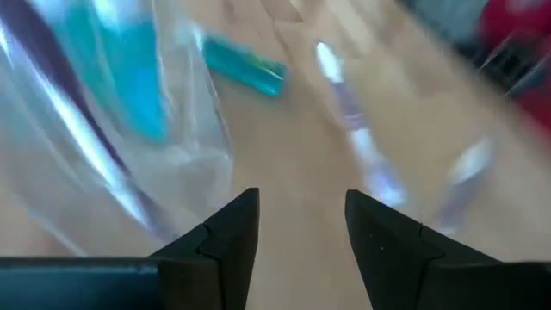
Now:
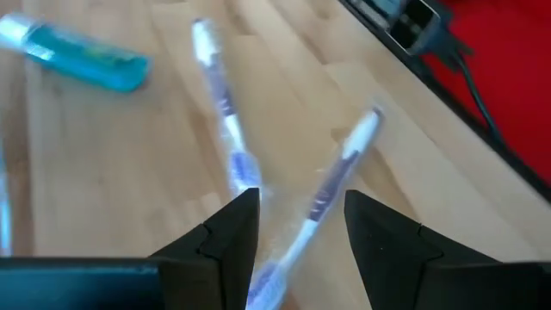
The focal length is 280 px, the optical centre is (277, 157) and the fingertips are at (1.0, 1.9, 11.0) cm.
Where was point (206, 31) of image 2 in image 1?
[331, 51]
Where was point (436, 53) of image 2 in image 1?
[528, 90]
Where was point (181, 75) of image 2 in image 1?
[312, 88]
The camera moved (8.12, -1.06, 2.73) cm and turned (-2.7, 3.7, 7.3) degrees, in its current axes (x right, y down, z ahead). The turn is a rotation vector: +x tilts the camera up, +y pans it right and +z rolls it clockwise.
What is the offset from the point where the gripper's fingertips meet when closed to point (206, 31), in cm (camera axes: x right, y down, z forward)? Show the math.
In image 1: (331, 51)
Lens distortion: small
With the camera's turn undone = (331, 51) rotated by (2.7, -3.7, -7.3) degrees = (299, 32)
Parallax in x = 299 - 206 = 93 px
Pixels from centre = 299 - 277 = 22 px
Depth = (focal length * move right - pixels from centre * move ahead) / parallax = (280 * 8.12 - 22 * 2.73) / 93 = (2273.6 - 60.06) / 93 = 2213.54 / 93 = 23.8 cm
Right of the camera = (x - centre x) * depth / focal length = (206 - 277) * 23.8 / 280 = -6.0 cm
Down from the camera = (y - centre y) * depth / focal length = (31 - 157) * 23.8 / 280 = -10.7 cm
From the fingertips = (right, down, depth) - fingertips = (-6.0, -10.7, 23.8) - (1.0, 1.9, 11.0) = (-7.0, -12.6, 12.8) cm
Between the fingers? no
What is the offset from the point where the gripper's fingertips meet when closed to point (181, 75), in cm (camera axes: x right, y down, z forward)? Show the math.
In image 1: (312, 88)
Lens distortion: small
With the camera's turn undone = (312, 88) rotated by (2.7, -3.7, -7.3) degrees = (284, 71)
Parallax in x = 284 - 181 = 103 px
Pixels from centre = 284 - 277 = 7 px
Depth = (focal length * move right - pixels from centre * move ahead) / parallax = (280 * 8.12 - 7 * 2.73) / 103 = (2273.6 - 19.11) / 103 = 2254.49 / 103 = 21.9 cm
Right of the camera = (x - centre x) * depth / focal length = (181 - 277) * 21.9 / 280 = -7.5 cm
Down from the camera = (y - centre y) * depth / focal length = (75 - 157) * 21.9 / 280 = -6.4 cm
From the fingertips = (right, down, depth) - fingertips = (-7.5, -6.4, 21.9) - (1.0, 1.9, 11.0) = (-8.5, -8.3, 10.9) cm
Between the fingers? no
